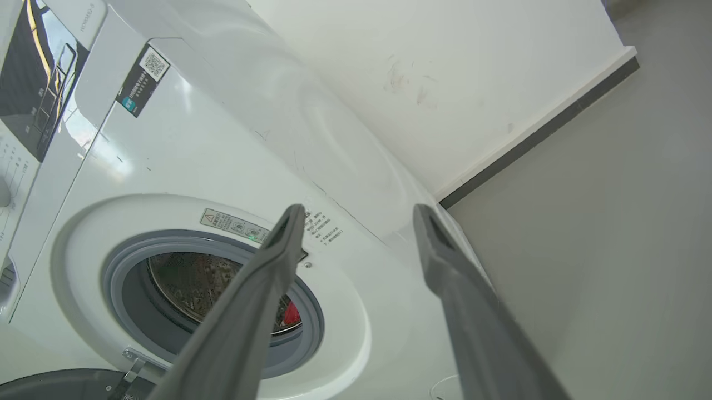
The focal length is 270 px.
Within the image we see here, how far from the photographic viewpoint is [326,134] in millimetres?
433

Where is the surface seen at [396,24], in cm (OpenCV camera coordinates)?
(11.1, -46.6, 73.6)

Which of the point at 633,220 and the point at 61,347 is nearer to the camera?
the point at 61,347

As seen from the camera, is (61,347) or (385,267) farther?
(61,347)

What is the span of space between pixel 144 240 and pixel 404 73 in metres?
0.737

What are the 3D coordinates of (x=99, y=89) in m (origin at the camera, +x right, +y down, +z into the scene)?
(-0.239, -0.100, 0.247)

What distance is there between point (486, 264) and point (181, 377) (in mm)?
792

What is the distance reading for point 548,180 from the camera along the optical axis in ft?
2.472

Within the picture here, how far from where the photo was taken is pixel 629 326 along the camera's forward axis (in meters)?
0.430

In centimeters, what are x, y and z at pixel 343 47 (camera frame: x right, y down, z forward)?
(-3.2, -42.0, 76.8)

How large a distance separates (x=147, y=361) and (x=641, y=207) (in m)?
1.005

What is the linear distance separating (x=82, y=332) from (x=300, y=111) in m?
0.526

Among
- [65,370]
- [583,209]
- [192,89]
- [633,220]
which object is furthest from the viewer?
[583,209]

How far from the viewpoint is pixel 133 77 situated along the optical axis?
241mm

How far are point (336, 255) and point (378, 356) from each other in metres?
0.218

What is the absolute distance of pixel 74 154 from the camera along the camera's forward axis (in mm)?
279

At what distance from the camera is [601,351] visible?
43.8 centimetres

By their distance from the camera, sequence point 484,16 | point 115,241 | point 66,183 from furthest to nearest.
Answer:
point 484,16, point 115,241, point 66,183

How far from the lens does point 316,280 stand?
1.252 feet

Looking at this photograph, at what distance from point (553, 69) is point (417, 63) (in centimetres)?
38.8

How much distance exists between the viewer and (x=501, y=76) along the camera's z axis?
78.4 centimetres

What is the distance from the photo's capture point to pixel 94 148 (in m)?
0.275

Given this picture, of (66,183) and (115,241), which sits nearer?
(66,183)
